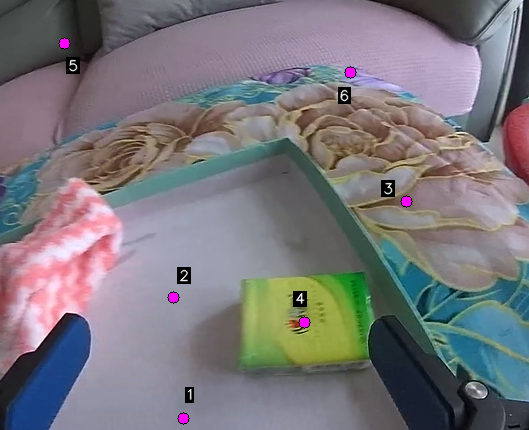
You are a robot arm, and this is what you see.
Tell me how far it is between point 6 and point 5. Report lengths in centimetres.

79.9 centimetres

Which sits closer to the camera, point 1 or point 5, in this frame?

point 1

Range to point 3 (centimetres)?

21.3 centimetres

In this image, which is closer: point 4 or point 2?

point 4

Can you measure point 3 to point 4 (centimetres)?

11.3 centimetres

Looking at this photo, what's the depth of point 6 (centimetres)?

38.6 centimetres

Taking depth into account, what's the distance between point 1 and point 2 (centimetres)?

7.3 centimetres

